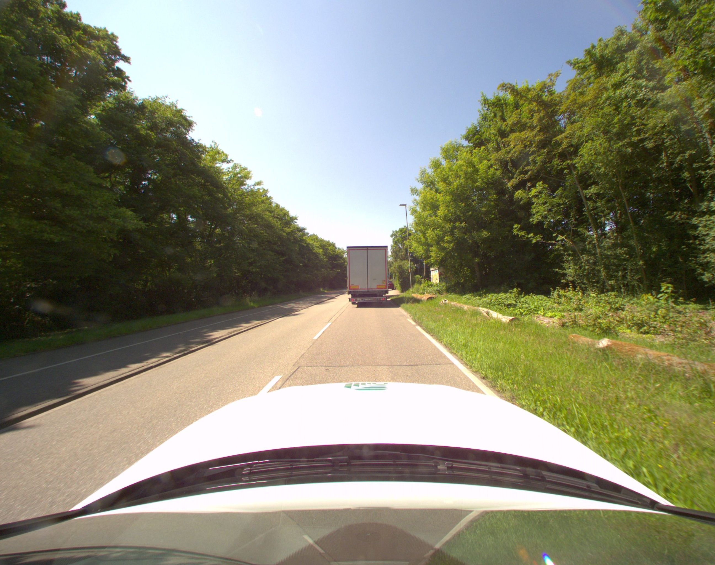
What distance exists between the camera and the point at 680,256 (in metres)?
10.1

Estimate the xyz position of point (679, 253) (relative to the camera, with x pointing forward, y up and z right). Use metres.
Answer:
(10.27, 1.06, 12.16)

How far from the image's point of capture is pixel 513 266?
16301mm

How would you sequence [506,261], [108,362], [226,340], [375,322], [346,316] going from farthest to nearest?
[506,261], [346,316], [375,322], [226,340], [108,362]

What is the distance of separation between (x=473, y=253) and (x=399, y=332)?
12.4 m

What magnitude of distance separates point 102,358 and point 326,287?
62286mm

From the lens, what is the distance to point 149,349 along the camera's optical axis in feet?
24.7

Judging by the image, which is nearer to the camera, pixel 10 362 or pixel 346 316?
pixel 10 362

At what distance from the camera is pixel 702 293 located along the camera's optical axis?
10.5 meters

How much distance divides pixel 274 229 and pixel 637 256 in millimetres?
30100

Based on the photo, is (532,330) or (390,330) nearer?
(532,330)

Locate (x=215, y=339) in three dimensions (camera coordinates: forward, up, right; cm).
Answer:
(862, -186, -475)

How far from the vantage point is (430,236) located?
16.2 metres

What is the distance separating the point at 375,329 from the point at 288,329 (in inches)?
129

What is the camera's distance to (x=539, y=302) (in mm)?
10744

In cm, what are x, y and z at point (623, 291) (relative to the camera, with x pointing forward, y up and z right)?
(1099, -41, 1070)

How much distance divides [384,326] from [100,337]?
9.81m

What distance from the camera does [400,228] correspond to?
68.5 metres

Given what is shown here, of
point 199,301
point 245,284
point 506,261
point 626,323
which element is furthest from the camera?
point 245,284

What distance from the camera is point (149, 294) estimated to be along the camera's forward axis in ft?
70.1

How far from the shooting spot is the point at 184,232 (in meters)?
20.4

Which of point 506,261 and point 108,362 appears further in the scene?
point 506,261

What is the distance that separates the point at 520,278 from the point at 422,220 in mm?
6885
